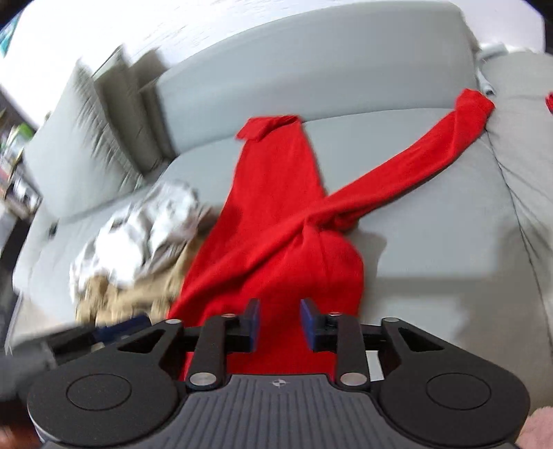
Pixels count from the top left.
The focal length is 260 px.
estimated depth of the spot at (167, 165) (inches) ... 30.7
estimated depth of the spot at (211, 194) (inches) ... 20.3
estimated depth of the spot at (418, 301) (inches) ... 9.7
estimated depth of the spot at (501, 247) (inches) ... 9.4
